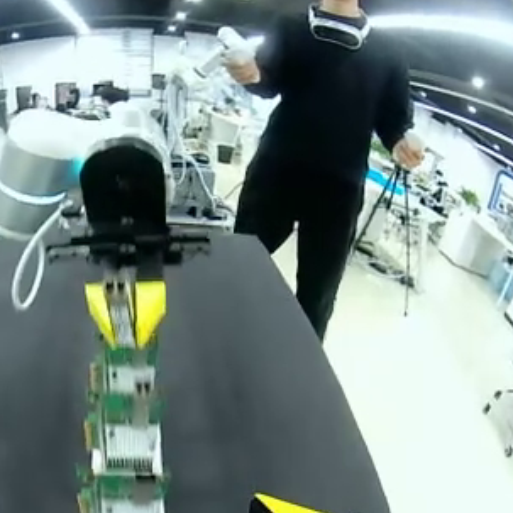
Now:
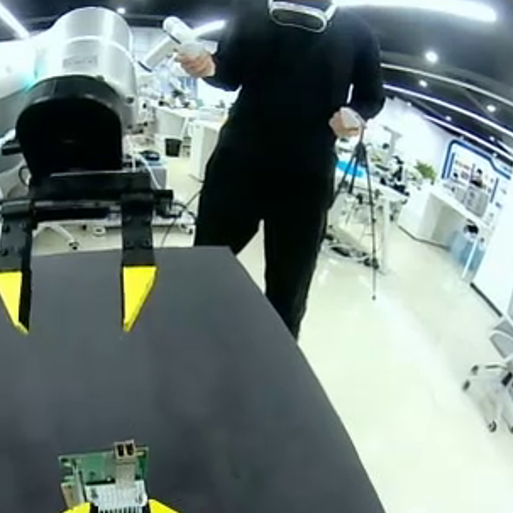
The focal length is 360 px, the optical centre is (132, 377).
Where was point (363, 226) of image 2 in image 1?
[401, 245]
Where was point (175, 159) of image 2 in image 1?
[226, 166]
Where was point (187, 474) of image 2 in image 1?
[195, 396]
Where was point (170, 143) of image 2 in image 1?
[222, 149]
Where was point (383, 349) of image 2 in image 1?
[408, 363]
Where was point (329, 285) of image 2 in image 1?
[364, 299]
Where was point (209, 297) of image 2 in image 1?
[233, 272]
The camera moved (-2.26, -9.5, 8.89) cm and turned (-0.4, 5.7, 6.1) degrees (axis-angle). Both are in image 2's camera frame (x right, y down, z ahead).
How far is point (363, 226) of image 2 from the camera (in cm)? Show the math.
Match in image 1: (401, 245)
Lens distortion: too large to triangulate
Depth by eye ≈ 292.9 cm
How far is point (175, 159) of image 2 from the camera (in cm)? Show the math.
Match in image 1: (226, 166)
Lens distortion: too large to triangulate
Depth by eye ≈ 419.6 cm
